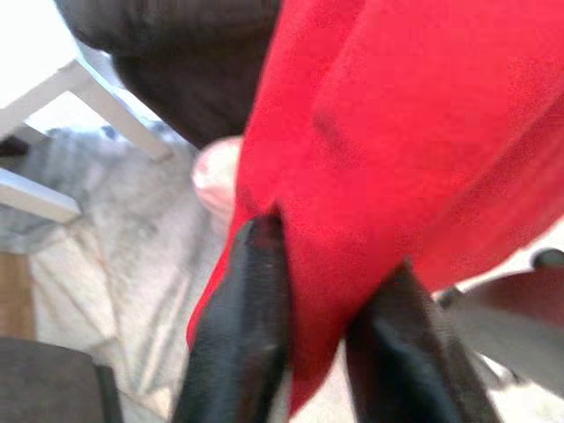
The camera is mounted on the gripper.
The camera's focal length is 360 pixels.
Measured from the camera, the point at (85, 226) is 34.9 in away.
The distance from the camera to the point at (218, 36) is 13.5 in.
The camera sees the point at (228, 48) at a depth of 14.7 in.
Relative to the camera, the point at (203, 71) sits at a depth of 16.4 in.
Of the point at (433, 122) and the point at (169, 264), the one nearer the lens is the point at (433, 122).
